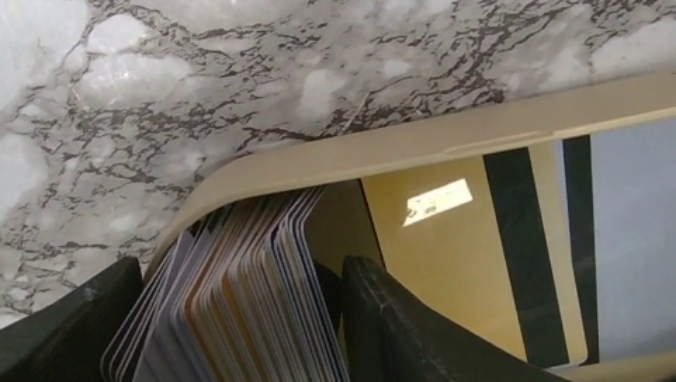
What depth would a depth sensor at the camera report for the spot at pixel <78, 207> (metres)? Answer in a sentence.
Measured from the camera, the spot at pixel <78, 207> is 0.186 m away.
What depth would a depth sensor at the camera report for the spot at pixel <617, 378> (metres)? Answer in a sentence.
Measured from the camera, the spot at pixel <617, 378> is 0.208 m away.
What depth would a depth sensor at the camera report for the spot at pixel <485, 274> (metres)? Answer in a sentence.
Measured from the camera, the spot at pixel <485, 274> is 0.193 m away.
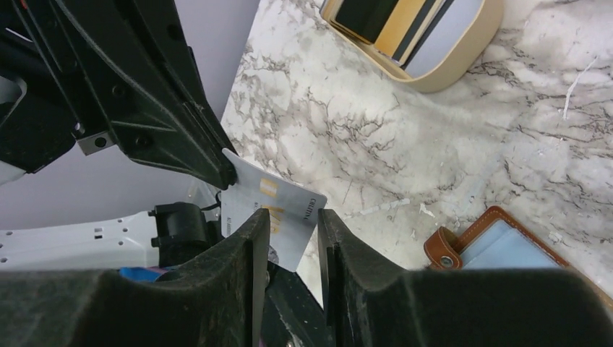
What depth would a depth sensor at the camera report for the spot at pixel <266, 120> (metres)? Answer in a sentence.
Measured from the camera, the spot at pixel <266, 120> is 0.523 m away.
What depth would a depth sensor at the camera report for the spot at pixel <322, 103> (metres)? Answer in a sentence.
Measured from the camera, the spot at pixel <322, 103> is 0.418 m away.
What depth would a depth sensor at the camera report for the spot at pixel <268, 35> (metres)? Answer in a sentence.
Measured from the camera, the spot at pixel <268, 35> is 0.546 m away.
